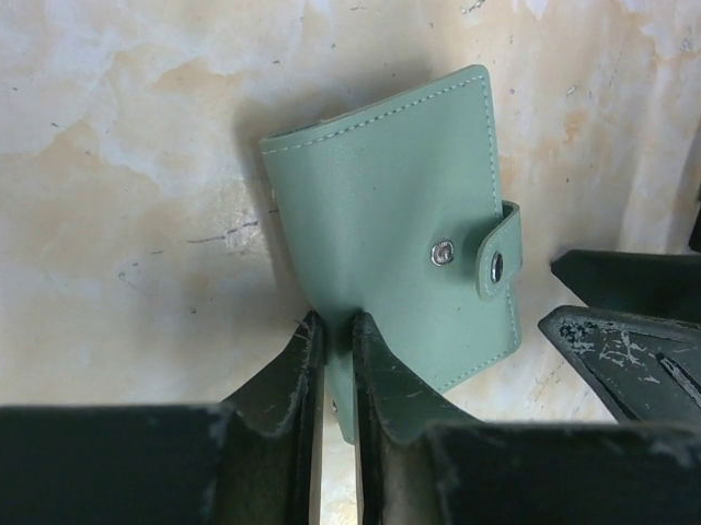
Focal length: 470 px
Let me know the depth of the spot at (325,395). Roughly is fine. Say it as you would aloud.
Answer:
six inches
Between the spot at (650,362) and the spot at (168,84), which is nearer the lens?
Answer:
the spot at (168,84)
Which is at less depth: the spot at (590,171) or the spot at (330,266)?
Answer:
the spot at (330,266)
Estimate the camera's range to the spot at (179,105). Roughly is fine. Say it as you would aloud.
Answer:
five inches
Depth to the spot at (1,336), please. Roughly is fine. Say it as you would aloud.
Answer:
four inches
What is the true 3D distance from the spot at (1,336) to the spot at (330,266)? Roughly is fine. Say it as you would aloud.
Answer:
three inches
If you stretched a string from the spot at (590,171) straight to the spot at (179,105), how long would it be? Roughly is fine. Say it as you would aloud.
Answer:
seven inches
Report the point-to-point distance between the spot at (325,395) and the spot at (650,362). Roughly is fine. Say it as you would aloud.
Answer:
four inches
